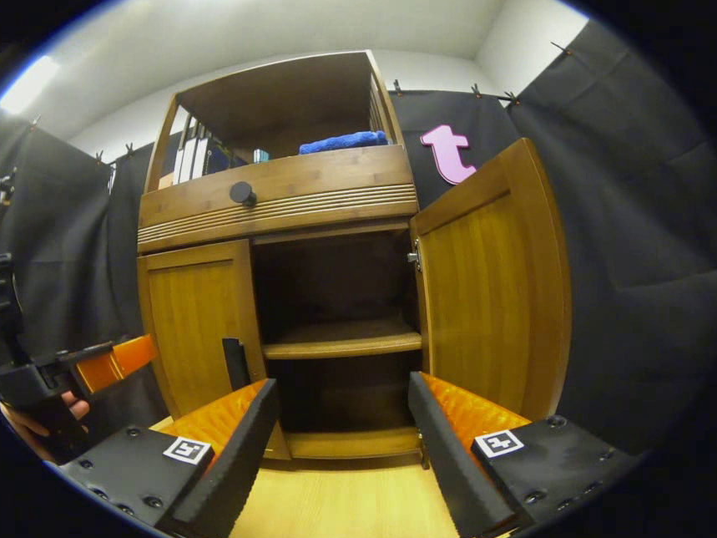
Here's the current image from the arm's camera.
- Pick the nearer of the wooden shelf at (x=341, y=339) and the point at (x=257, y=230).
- the point at (x=257, y=230)
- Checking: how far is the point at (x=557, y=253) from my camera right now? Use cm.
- roughly 13.0 cm
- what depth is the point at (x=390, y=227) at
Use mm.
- roughly 411 mm
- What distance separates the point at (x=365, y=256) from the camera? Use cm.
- roughly 77.1 cm
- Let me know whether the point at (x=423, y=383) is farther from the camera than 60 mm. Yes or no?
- yes
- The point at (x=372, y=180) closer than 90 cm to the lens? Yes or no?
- yes
